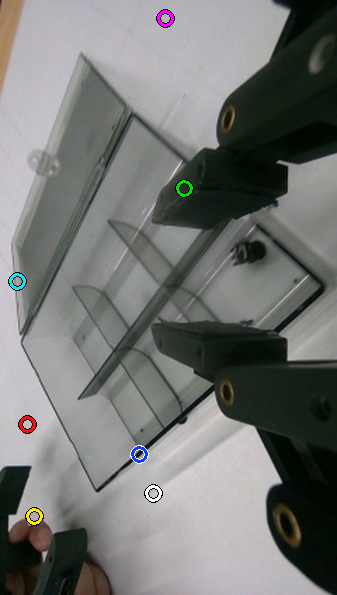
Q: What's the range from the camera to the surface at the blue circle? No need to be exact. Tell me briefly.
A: Close to 6 in.
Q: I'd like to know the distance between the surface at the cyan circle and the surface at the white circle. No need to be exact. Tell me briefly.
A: 9 in
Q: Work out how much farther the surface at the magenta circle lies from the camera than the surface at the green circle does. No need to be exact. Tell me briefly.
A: Just about 4 in.
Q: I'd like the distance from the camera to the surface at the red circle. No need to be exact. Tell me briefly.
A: About 13 in.
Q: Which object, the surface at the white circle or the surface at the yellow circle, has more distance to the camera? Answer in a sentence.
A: I think the surface at the yellow circle.
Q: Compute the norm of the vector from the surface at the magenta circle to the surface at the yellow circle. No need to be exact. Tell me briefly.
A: Close to 18 in.
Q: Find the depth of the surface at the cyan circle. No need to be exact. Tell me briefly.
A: 12 in from the camera.
